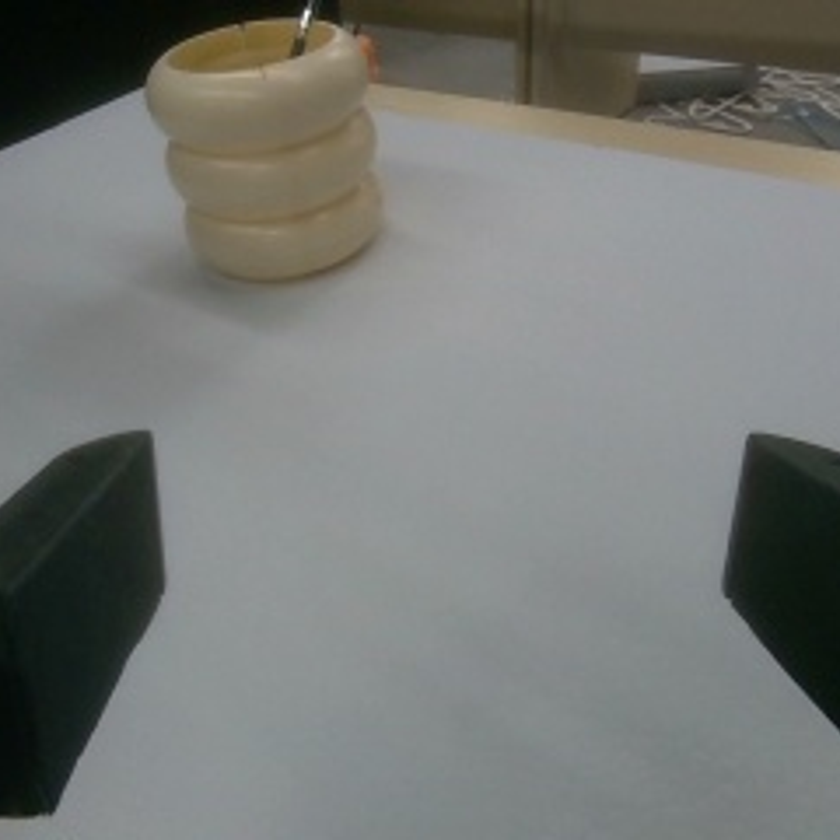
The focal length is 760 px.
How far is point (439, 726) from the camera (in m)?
0.20
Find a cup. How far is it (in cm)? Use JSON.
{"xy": [257, 113], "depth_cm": 31.9}
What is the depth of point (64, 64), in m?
0.63
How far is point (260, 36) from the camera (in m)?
0.38
